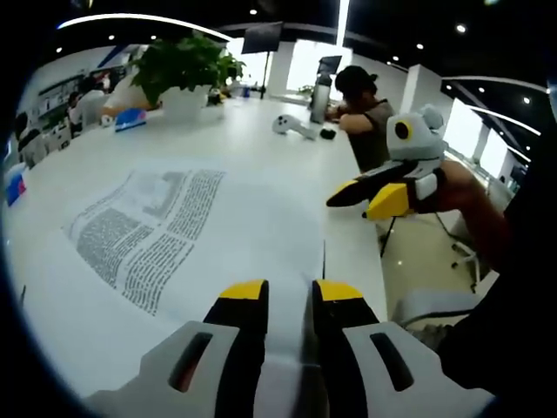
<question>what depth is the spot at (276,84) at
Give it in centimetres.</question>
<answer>426.5 centimetres</answer>
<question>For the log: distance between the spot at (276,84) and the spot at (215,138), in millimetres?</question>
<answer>4968 millimetres</answer>
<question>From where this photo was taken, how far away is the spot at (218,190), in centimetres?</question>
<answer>20.7 centimetres</answer>
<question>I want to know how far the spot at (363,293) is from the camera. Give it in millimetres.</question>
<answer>135 millimetres</answer>
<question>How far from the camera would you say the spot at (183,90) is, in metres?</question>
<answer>0.405 metres</answer>
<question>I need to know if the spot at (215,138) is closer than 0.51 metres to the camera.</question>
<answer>Yes</answer>
